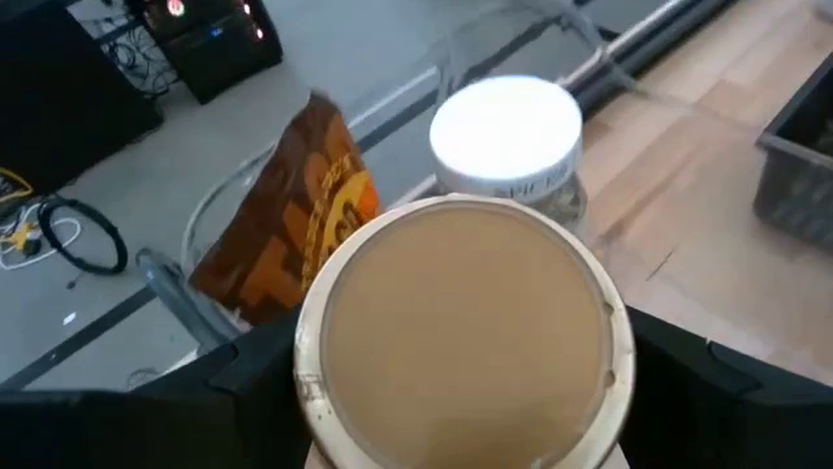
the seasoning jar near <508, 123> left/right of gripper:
Right.
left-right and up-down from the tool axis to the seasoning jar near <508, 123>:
16 millimeters to the right; 45 millimeters up.
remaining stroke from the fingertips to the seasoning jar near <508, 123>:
32 millimeters.
